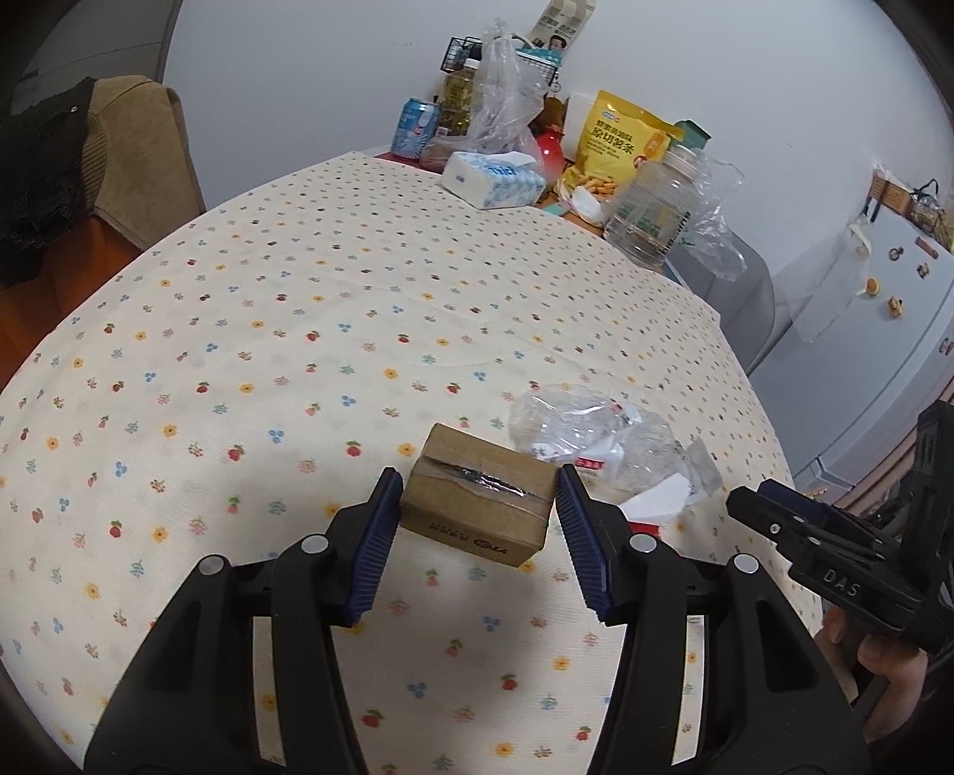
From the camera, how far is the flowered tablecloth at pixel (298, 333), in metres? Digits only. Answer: 0.198
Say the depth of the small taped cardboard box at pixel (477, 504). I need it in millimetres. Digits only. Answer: 106
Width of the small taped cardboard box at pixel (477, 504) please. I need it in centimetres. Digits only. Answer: 4.5
